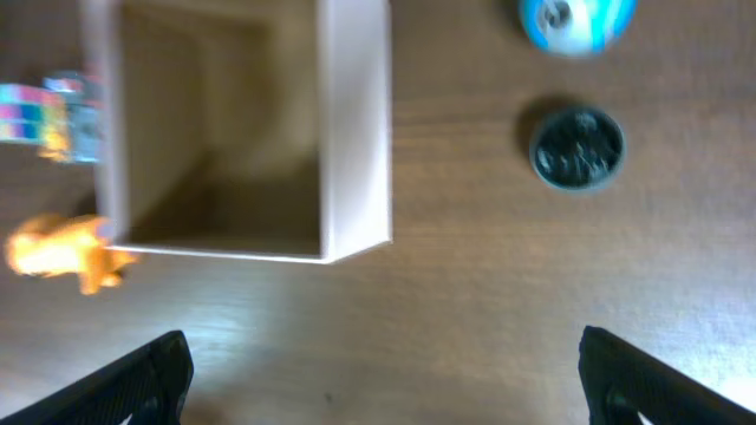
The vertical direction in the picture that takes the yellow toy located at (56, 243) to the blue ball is up.
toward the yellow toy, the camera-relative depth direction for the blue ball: farther
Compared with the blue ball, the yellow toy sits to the left in the photo.
